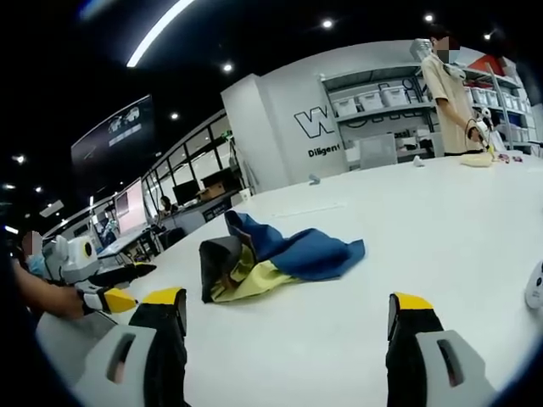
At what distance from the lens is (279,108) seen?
2.620m

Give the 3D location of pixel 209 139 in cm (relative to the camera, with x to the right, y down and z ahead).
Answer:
(-174.1, -177.8, 382.2)

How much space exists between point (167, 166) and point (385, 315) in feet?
20.171

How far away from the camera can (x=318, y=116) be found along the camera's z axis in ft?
8.095

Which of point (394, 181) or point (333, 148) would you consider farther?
point (333, 148)

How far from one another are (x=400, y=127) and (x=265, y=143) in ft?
6.945

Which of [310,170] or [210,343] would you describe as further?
[310,170]

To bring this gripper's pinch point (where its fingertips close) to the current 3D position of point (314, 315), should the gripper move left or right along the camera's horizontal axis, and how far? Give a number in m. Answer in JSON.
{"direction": "right", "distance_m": 0.030}

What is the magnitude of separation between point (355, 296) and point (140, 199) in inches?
36.50

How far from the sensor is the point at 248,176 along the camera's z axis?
2801 mm

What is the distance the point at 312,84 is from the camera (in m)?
2.285

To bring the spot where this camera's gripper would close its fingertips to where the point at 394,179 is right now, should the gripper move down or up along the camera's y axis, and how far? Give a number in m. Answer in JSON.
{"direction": "up", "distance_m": 0.198}

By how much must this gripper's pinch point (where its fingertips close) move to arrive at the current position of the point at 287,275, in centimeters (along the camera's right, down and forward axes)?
(-0.3, 4.4, 14.4)

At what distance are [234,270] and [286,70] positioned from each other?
3.230m

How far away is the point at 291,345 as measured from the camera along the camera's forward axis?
16.3 cm

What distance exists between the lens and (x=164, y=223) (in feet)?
9.067

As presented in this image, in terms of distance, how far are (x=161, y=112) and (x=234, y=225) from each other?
13.436 ft

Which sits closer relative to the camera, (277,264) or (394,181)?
(277,264)

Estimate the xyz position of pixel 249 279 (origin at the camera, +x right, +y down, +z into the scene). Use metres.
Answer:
(-0.049, 0.100, 0.254)

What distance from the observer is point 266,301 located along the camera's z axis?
0.252 m

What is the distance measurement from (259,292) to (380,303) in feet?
0.573

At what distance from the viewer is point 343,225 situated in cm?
41.9

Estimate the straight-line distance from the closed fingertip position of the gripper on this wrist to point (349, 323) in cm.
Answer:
10.6

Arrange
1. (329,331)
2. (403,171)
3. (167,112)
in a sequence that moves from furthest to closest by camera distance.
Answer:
(167,112), (403,171), (329,331)

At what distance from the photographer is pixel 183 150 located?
425.0cm

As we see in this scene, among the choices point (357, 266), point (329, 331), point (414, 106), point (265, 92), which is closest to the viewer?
point (329, 331)

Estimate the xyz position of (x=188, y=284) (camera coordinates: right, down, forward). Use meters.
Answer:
(-0.220, 0.168, 0.358)
